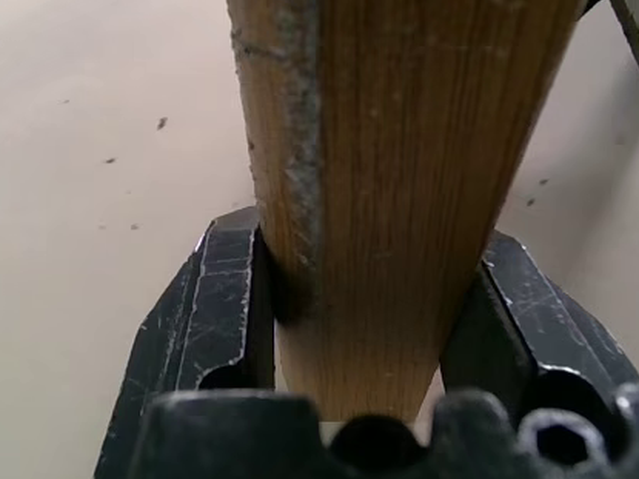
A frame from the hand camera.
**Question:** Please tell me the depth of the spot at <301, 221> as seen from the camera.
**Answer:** Somewhere near 0.067 metres.

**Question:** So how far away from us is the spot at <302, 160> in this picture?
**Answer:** Depth: 0.061 metres.

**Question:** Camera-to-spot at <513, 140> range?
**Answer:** It's 0.061 metres away.

